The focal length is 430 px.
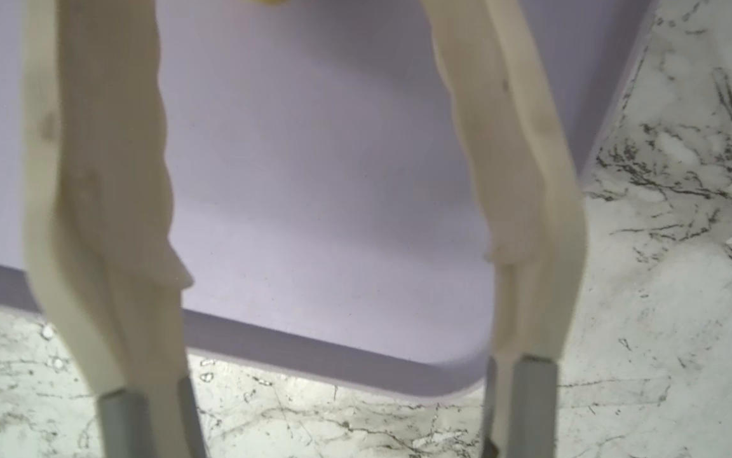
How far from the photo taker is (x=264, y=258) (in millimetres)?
156

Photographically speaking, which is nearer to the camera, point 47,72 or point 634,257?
point 47,72

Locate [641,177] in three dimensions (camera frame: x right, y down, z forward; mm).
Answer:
(106, -18, 170)

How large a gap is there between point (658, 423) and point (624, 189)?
0.110m

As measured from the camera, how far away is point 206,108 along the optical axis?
142 mm

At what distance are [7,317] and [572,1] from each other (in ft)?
0.743

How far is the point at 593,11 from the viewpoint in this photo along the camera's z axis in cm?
15.0

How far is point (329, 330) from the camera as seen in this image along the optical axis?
0.166 m

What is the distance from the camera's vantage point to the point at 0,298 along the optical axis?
140mm

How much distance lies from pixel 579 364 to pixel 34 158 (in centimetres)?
19.9

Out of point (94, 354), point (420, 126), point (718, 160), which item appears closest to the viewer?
point (94, 354)

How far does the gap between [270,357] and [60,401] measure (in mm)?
89

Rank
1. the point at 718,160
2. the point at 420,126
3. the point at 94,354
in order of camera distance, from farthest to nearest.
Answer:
1. the point at 718,160
2. the point at 420,126
3. the point at 94,354

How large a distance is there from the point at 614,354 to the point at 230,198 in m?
0.172

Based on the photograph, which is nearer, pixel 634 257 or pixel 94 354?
pixel 94 354

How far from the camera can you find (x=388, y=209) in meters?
0.157

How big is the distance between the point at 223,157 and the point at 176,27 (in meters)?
0.039

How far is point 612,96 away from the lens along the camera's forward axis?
0.146 metres

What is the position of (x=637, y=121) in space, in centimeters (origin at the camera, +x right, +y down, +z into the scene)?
(10.1, -3.7, 16.5)

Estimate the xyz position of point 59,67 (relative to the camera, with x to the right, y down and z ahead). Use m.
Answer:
(-0.045, -0.022, 0.063)

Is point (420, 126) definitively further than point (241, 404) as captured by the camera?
No

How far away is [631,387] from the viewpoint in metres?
0.191

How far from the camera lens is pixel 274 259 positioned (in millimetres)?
157
